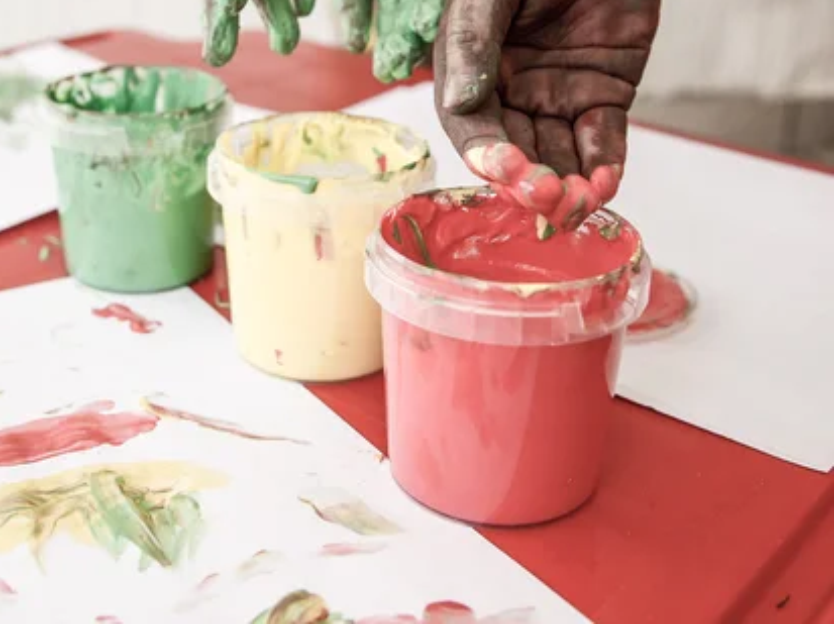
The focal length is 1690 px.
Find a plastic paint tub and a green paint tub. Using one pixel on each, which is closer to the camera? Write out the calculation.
Plastic paint tub: pixel (499, 354), depth ≈ 54.2 cm
Green paint tub: pixel (136, 172), depth ≈ 69.5 cm
Compare the depths: 54.2 < 69.5
Closer: plastic paint tub
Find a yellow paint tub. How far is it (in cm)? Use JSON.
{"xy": [309, 235], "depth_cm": 62.2}
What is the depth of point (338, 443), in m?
0.596
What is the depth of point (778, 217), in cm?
75.0
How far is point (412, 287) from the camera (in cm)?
55.1
